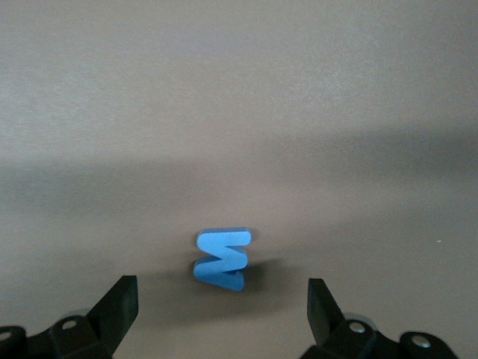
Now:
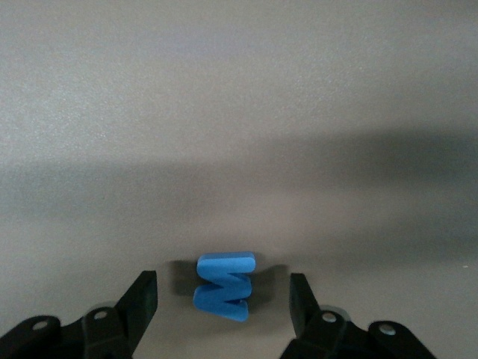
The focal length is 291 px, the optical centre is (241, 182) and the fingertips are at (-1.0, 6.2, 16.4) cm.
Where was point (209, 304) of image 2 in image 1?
[207, 274]
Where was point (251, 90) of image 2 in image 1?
[251, 91]
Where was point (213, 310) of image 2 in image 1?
[211, 280]
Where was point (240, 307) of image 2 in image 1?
[236, 277]
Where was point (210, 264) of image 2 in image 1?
[208, 238]
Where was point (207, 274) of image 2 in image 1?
[205, 247]
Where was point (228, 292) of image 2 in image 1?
[225, 264]
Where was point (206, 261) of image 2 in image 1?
[204, 235]
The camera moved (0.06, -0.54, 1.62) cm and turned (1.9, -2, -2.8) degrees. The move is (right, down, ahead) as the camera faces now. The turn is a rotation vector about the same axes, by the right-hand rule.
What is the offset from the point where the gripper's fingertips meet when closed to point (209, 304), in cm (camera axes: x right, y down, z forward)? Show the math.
Match in image 1: (207, 274)
Lens distortion: small
With the camera's turn undone = (207, 274) rotated by (-1.9, 2, 2.8) degrees = (212, 283)
Parallax in y = 283 − 304 = -21 px
Pixels from centre = 283 − 182 = 101 px
Depth = (focal length × move down − pixels from centre × move ahead) ÷ parallax = (291 × (-0.54) − 101 × 1.62) ÷ (-21) = (-157.14 − 163.62) ÷ (-21) = -320.76 ÷ (-21) = 15.3 cm
Right of the camera = (x − centre x) × depth ÷ focal length = (209 − 241) × 15.3 ÷ 291 = -1.7 cm
Down from the camera = (y − centre y) × depth ÷ focal length = (304 − 182) × 15.3 ÷ 291 = 6.4 cm
From the fingertips = (right, down, depth) − fingertips = (-1.7, 6.4, 15.3) − (-1.0, 6.2, 16.4) = (-0.7, 0.2, -1.1) cm
Between the fingers? yes
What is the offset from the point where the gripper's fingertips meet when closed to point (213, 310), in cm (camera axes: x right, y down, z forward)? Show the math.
Match in image 1: (211, 280)
Lens distortion: small
With the camera's turn undone = (211, 280) rotated by (-1.9, 2, 2.8) degrees = (216, 289)
Parallax in y = 289 − 310 = -21 px
Pixels from centre = 289 − 182 = 107 px
Depth = (focal length × move down − pixels from centre × move ahead) ÷ parallax = (291 × (-0.54) − 107 × 1.62) ÷ (-21) = (-157.14 − 173.34) ÷ (-21) = -330.48 ÷ (-21) = 15.7 cm
Right of the camera = (x − centre x) × depth ÷ focal length = (213 − 241) × 15.7 ÷ 291 = -1.5 cm
Down from the camera = (y − centre y) × depth ÷ focal length = (310 − 182) × 15.7 ÷ 291 = 6.9 cm
From the fingertips = (right, down, depth) − fingertips = (-1.5, 6.9, 15.7) − (-1.0, 6.2, 16.4) = (-0.5, 0.7, -0.7) cm
Between the fingers? yes
